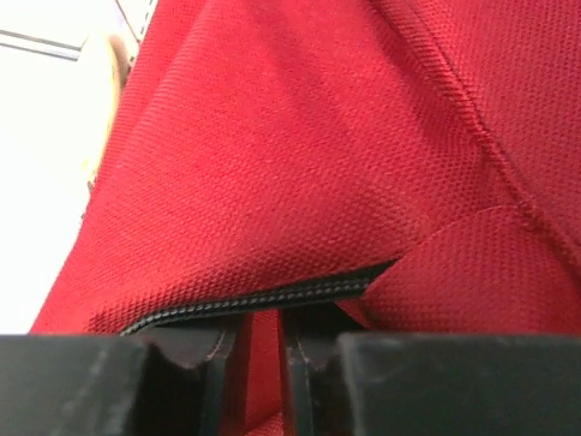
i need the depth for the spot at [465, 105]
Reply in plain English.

The distance from the camera to the spot at [465, 105] is 9.4 cm.

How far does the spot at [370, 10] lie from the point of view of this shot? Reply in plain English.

The image puts the spot at [370, 10] at a depth of 10.5 cm.

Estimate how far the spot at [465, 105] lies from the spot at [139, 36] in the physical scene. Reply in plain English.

The Euclidean distance from the spot at [139, 36] to the spot at [465, 105] measures 55.3 cm.

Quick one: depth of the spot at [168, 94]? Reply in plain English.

The range from the camera to the spot at [168, 94] is 10.1 cm.

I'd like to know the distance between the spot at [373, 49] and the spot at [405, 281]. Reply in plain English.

A straight line from the spot at [373, 49] to the spot at [405, 281] would be 5.0 cm long.

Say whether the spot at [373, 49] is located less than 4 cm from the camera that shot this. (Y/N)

N

